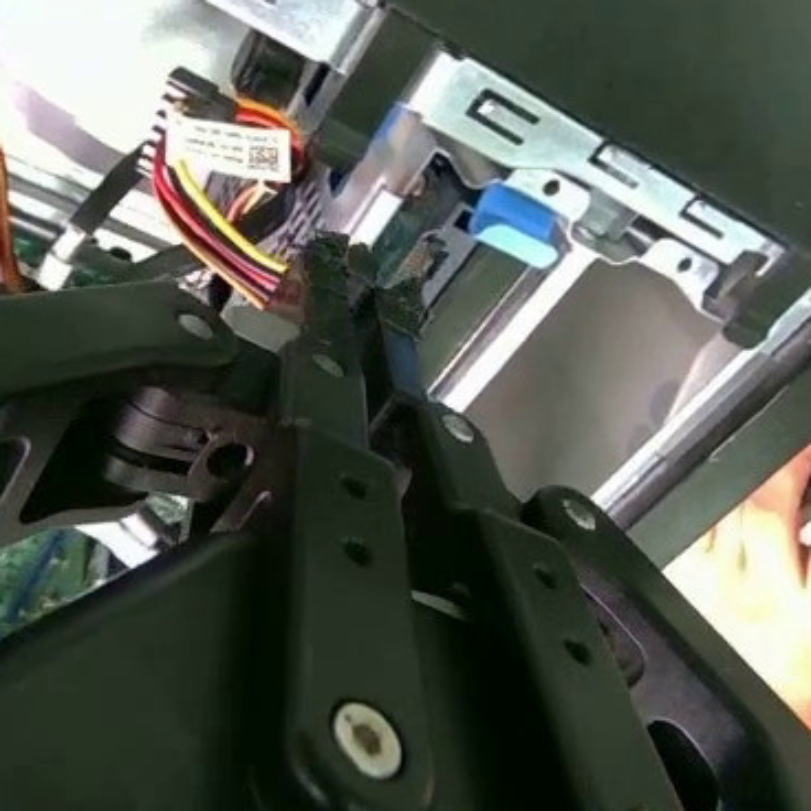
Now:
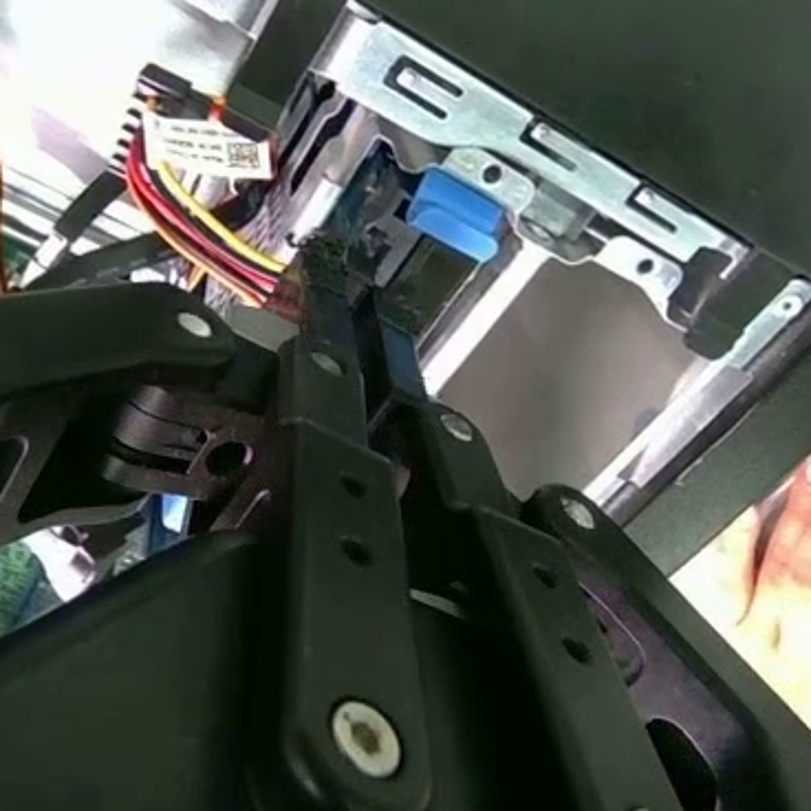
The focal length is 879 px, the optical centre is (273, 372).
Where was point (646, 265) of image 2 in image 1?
[686, 263]
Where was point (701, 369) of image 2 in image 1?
[733, 355]
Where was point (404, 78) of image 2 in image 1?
[485, 109]
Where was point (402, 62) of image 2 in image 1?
[485, 95]
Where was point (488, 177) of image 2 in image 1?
[547, 190]
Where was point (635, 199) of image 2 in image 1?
[688, 210]
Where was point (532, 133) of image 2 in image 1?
[600, 155]
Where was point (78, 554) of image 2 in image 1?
hidden
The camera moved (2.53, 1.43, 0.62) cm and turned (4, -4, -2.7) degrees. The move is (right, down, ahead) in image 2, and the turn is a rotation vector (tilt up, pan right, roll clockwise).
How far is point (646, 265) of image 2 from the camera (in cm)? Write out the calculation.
Same point in image 1: (686, 263)
Lens distortion: small
Corrected for the turn = (686, 263) rotated by (-4, 4, 2.7) degrees = (764, 344)
Disparity in x = 764 - 646 = 118 px
Pixels from centre = 764 - 273 = 491 px
Depth = (focal length * move right - pixels from centre * move ahead) / disparity = (879 * 2.53 - 491 * 0.62) / 118 = (2223.87 - 304.42) / 118 = 1919.45 / 118 = 16.3 cm
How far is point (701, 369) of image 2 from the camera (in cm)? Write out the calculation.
Same point in image 1: (733, 355)
Lens distortion: small
Corrected for the turn = (733, 355) rotated by (-4, 4, 2.7) degrees = (814, 441)
Disparity in x = 814 - 701 = 113 px
Pixels from centre = 814 - 273 = 541 px
Depth = (focal length * move right - pixels from centre * move ahead) / disparity = (879 * 2.53 - 541 * 0.62) / 113 = (2223.87 - 335.42) / 113 = 1888.45 / 113 = 16.7 cm
